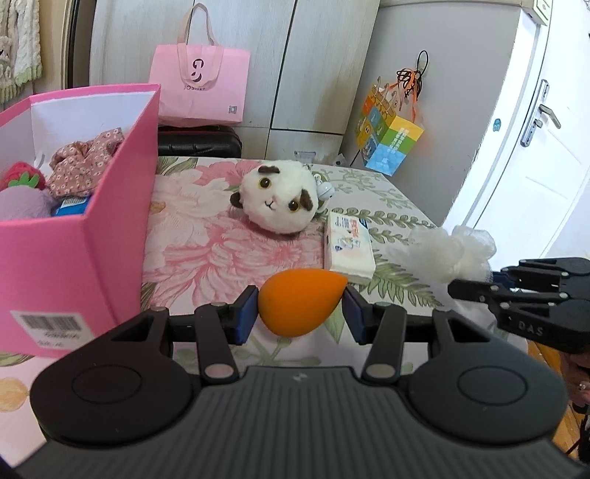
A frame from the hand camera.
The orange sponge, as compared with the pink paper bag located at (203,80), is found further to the right in the image.
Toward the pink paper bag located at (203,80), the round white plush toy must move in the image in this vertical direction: up.
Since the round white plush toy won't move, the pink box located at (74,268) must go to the right in the image to meet it.
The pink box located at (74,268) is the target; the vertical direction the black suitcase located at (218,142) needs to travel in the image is down.
